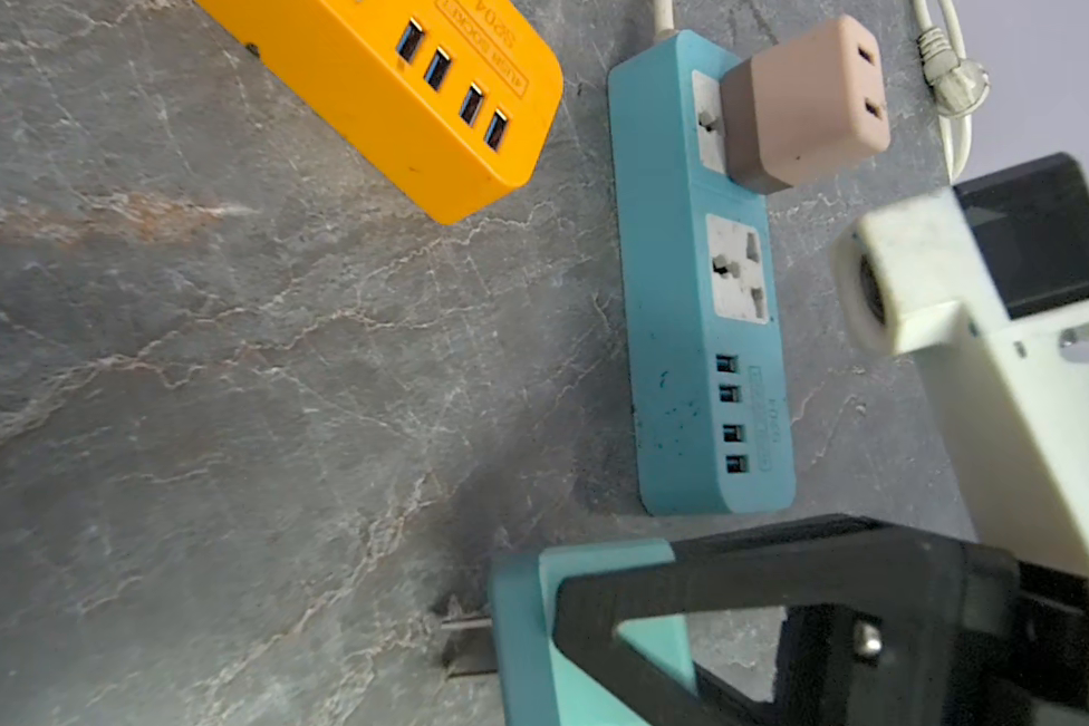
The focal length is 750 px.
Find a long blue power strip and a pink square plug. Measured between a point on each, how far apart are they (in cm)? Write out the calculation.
Long blue power strip: at (656, 354), depth ≈ 26.0 cm
Pink square plug: at (807, 105), depth ≈ 24.6 cm
Offset in the image plane ≈ 8.8 cm
Depth offset = 26.0 - 24.6 = 1.4 cm
Total distance = sqrt(offset in the image plane^2 + depth offset^2) = sqrt(8.8^2 + 1.4^2) = 8.9 cm
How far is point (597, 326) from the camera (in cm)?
26.1
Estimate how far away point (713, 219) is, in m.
0.26
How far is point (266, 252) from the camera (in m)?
0.19
